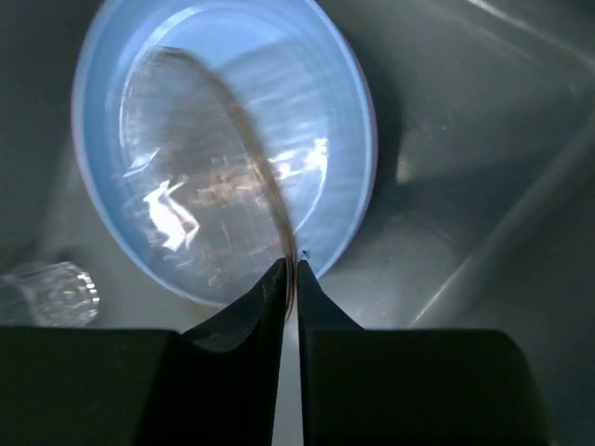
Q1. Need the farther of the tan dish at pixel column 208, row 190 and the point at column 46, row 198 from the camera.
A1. point at column 46, row 198

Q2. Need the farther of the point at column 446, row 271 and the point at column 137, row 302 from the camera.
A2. point at column 137, row 302

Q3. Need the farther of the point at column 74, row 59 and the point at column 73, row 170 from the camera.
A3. point at column 73, row 170

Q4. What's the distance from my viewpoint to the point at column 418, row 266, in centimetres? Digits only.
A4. 22.4

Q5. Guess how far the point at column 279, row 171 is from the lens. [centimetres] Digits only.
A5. 22.7

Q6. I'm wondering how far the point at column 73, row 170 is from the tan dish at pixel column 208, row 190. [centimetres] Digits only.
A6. 16.1

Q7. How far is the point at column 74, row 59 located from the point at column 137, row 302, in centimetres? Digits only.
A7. 20.5

